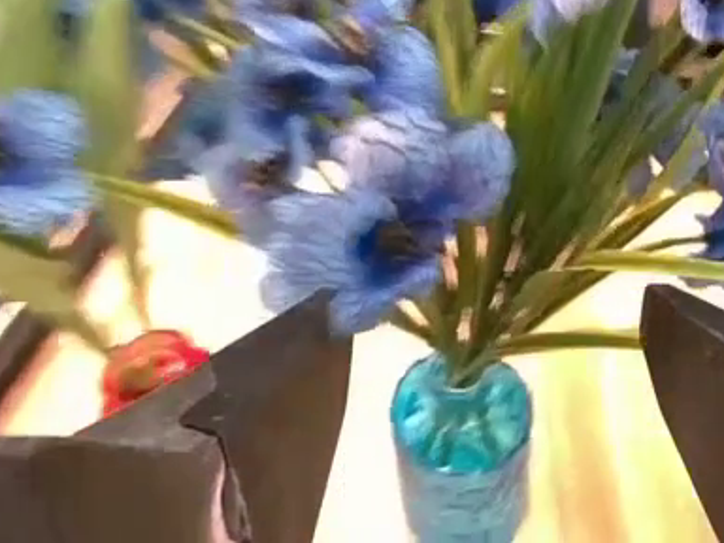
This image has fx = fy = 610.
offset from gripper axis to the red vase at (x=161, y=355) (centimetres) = 11.4 left, 7.2 down
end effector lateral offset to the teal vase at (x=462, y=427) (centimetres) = 0.2 left
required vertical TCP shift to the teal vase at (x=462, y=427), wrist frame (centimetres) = 11.2 down
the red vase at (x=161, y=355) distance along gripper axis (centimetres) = 9.5
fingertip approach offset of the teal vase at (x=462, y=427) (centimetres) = 10.6
